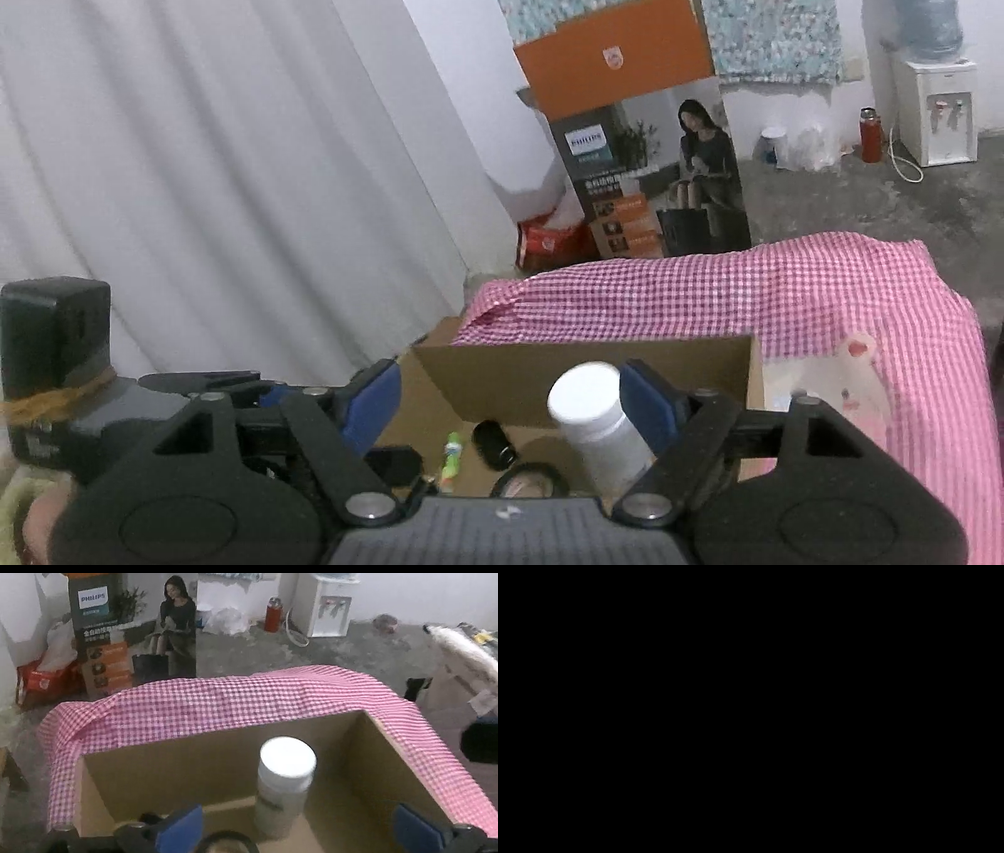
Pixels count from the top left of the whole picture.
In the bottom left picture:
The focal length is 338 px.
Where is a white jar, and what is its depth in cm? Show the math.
Position in the image: (284, 791)
Opposite edges: (257, 785), (308, 791)
Size in the image = sqrt((308 - 257)**2 + (791 - 785)**2) = 51 px
Actual size ~ 4.9 cm
Distance from the camera = focal length * actual size / size in the image = 338 * 4.9 / 51 = 32.5 cm
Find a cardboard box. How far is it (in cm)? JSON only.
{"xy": [390, 754], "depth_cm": 34.4}
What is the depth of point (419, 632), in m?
2.208
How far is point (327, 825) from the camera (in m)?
0.383
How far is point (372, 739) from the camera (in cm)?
37.2
